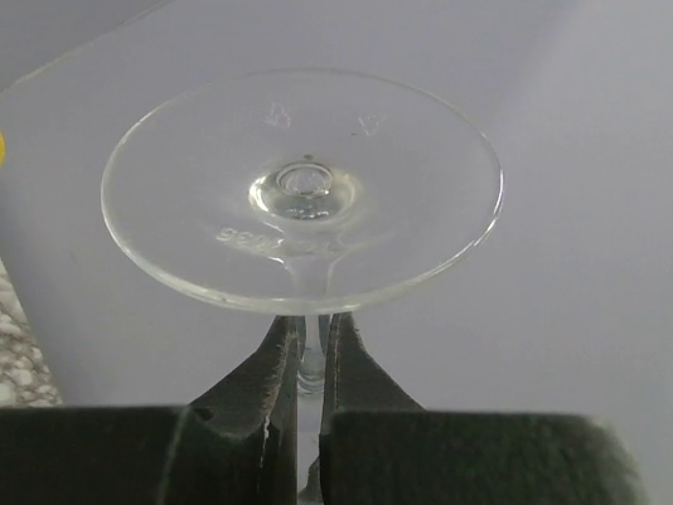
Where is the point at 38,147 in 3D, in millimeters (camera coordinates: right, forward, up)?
(-433, 717, 152)

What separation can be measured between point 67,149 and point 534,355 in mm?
704

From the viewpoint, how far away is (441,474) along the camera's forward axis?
0.031 m

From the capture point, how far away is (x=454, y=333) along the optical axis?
63.4 centimetres

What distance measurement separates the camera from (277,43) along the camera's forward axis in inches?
26.13

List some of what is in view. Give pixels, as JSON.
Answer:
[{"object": "wine glass", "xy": [300, 190]}]

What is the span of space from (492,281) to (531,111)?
21.7cm

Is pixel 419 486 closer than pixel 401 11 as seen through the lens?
Yes

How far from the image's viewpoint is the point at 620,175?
59.6 cm

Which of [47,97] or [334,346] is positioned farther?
[47,97]

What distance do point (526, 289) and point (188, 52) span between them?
0.554m

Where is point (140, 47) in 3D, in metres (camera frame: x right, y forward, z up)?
(-0.275, 0.695, 0.289)

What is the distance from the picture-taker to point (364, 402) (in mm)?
80

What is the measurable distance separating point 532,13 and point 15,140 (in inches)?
28.84

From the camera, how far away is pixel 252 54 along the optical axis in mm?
671

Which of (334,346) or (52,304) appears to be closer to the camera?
(334,346)

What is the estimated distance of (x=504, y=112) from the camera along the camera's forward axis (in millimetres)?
614

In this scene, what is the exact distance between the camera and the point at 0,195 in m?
0.712
